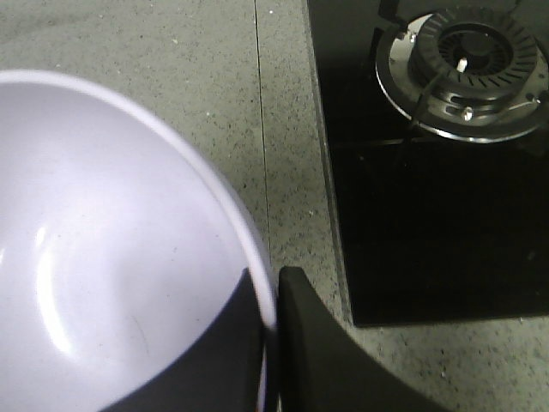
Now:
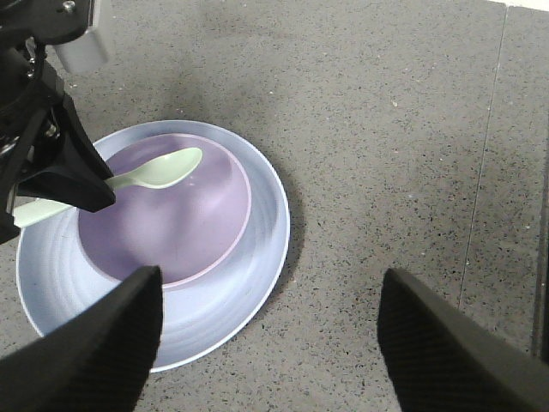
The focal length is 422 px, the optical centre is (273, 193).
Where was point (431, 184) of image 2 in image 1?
[222, 98]
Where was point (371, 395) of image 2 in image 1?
hidden
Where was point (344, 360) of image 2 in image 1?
hidden
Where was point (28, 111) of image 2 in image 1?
moved
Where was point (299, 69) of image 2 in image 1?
[80, 36]
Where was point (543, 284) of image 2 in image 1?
[324, 143]
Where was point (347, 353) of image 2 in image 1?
hidden
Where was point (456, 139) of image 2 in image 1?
[235, 55]
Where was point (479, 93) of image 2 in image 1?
[245, 11]
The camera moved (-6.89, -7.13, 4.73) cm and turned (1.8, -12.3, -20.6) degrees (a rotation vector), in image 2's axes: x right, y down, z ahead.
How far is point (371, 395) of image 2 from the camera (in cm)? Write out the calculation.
Same point in image 1: hidden, so can't triangulate
Depth ≈ 30.3 cm
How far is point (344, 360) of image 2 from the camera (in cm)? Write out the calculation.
Same point in image 1: hidden, so can't triangulate
Depth ≈ 31.5 cm
